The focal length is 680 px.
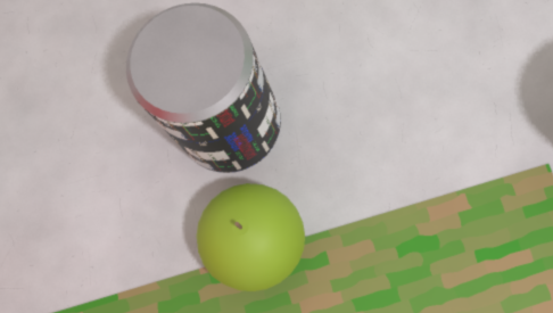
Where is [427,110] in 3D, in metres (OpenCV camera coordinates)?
(0.106, -0.032, 0.478)

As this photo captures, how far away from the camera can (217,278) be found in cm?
42.3

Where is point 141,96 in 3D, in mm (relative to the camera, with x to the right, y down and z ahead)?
(-75, -33, 392)

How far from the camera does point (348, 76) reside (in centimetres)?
49.5

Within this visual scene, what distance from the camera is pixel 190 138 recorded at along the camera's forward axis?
414 millimetres

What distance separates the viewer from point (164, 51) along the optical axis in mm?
398

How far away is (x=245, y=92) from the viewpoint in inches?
15.43

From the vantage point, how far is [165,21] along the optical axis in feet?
1.325

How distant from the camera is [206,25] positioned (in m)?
0.399

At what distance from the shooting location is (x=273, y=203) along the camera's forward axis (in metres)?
0.417

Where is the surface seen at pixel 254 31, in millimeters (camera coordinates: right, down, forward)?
(-16, -93, 518)

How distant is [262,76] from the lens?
42.0 cm
